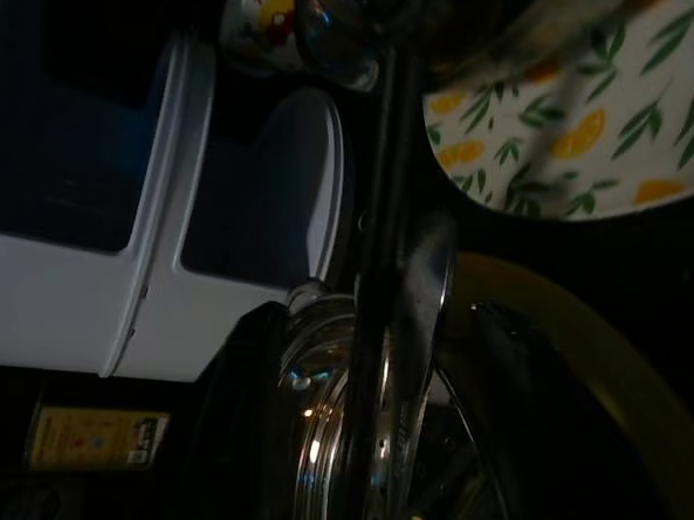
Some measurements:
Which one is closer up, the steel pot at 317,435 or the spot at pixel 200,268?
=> steel pot at 317,435
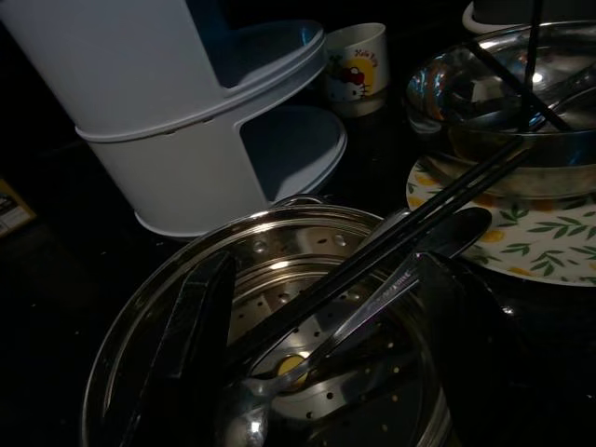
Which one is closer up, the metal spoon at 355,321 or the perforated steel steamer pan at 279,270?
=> metal spoon
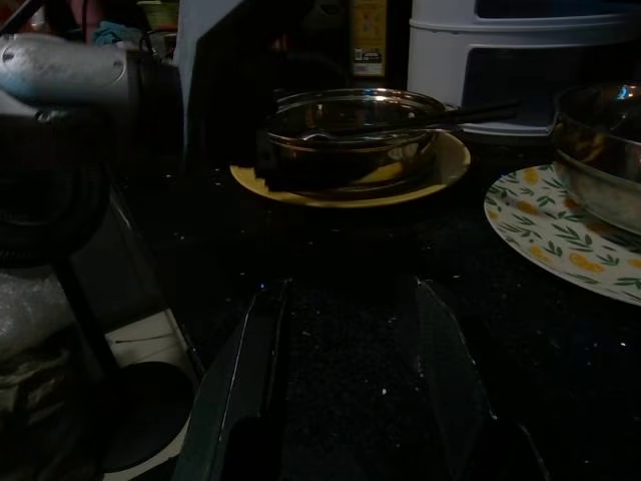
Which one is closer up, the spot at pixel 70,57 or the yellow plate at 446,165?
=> spot at pixel 70,57
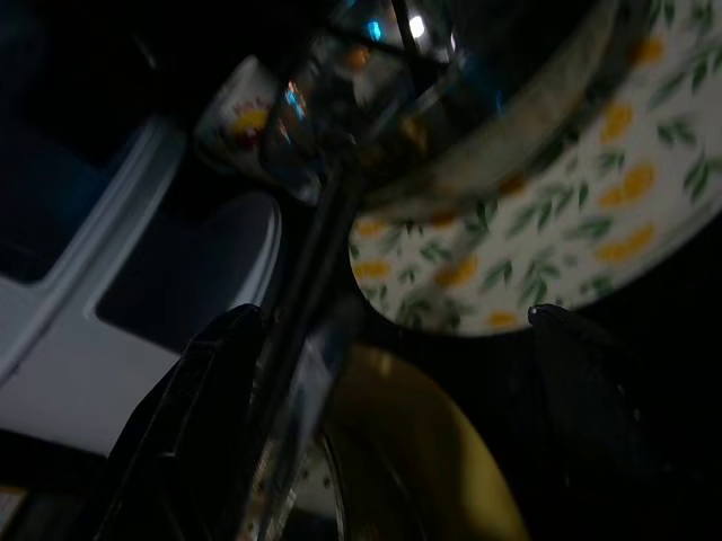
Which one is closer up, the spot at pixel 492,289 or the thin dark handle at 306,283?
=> thin dark handle at 306,283
